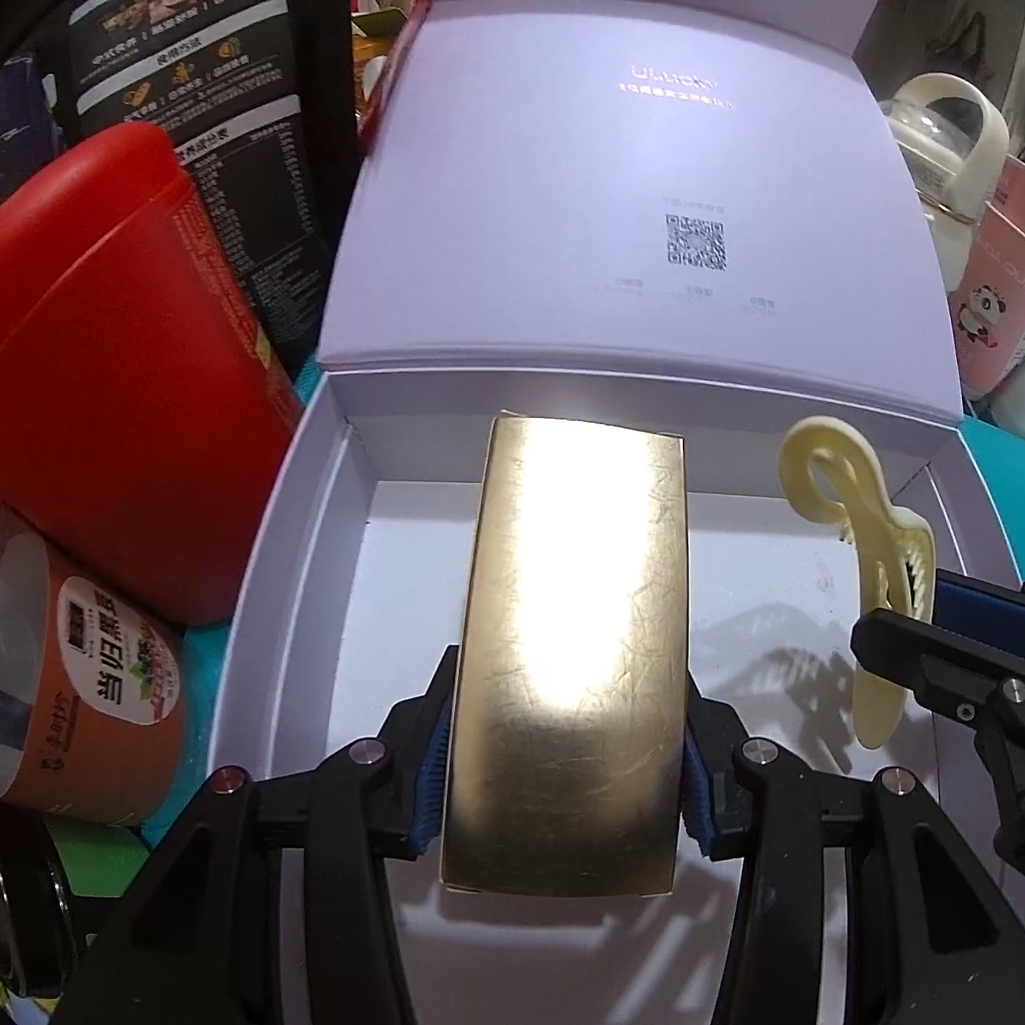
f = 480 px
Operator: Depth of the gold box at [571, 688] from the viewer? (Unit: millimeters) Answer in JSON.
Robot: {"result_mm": 85}
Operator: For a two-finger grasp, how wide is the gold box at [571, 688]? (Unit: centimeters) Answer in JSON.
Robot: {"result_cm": 4.3}
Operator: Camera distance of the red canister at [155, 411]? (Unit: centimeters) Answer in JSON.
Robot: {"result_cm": 8.4}
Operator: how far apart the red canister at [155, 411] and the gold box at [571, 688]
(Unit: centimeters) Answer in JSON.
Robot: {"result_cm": 11.5}
